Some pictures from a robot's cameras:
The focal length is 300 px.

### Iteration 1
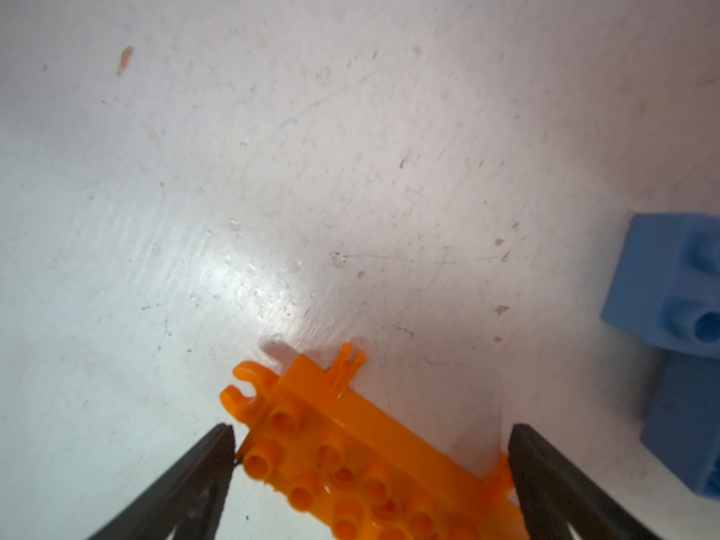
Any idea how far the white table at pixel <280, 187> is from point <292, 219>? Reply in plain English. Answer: They're about 1.1 centimetres apart.
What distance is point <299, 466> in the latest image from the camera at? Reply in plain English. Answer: It's 9.5 centimetres away.
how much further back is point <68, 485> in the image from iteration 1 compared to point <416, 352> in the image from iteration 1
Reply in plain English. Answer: Looks like 3.1 centimetres.

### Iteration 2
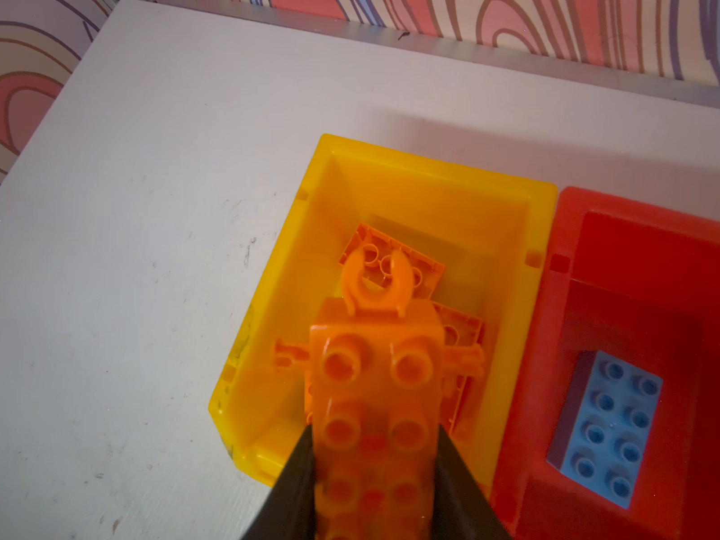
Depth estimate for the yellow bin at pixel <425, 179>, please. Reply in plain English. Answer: Around 15.1 centimetres.
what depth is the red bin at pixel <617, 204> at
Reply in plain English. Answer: 12.5 centimetres.
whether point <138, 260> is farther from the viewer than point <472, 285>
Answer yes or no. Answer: yes
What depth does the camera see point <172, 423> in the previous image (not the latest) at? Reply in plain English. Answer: Around 12.4 centimetres.
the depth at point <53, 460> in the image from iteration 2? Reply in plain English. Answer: It's about 23.5 centimetres away.
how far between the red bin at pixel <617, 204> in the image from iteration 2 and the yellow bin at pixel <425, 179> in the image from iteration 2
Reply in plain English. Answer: I'd say 8.3 centimetres.
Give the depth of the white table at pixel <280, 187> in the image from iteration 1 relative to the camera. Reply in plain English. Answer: The depth is 10.3 centimetres.
